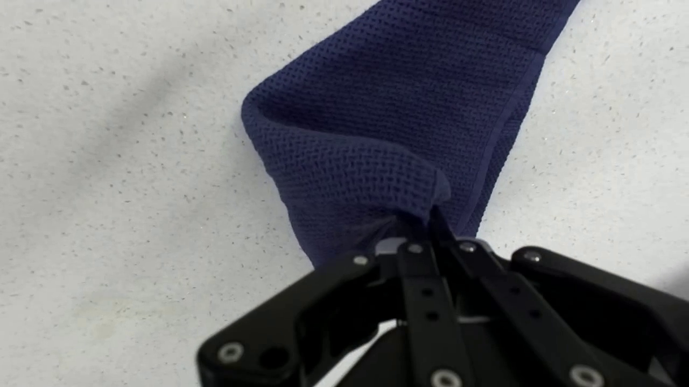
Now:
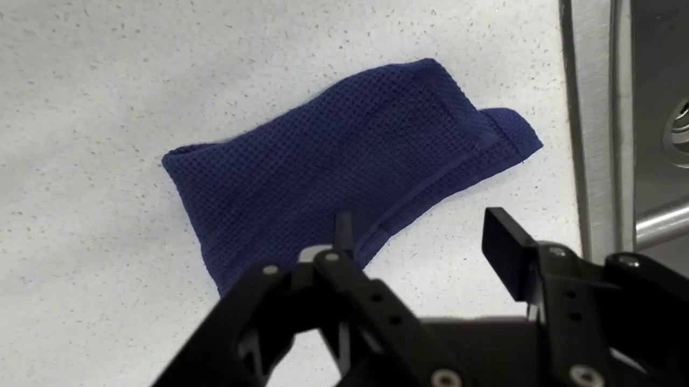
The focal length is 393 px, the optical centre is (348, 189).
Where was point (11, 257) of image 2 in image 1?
[170, 172]
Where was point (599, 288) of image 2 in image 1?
on the gripper
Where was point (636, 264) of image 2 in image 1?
on the gripper
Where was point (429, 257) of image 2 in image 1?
[626, 57]
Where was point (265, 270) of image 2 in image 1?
on the gripper
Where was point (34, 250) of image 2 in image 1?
[191, 158]
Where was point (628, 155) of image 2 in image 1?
out of view
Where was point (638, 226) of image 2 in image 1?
out of view
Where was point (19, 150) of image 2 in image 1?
[155, 28]
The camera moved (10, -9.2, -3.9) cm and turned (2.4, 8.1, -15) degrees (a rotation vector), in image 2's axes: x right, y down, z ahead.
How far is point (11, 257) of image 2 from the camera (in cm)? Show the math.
Same point in image 1: (170, 172)
Lens distortion: small
With the camera's turn undone = (170, 172) rotated by (-2.4, -8.1, 15) degrees = (109, 131)
Parallax in y = 131 − 257 = -126 px
Pixels from centre = 131 − 189 = -58 px
Depth = (focal length × move down − pixels from centre × move ahead) / parallax = (393 × (-9.2) − (-58) × (-3.9)) / (-126) = (-3615.6 − 226.2) / (-126) = -3841.8 / (-126) = 30.5 cm
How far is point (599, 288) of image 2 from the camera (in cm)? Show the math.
Same point in image 1: it moves with the camera, so can't triangulate
Depth by eye ≈ 10.5 cm
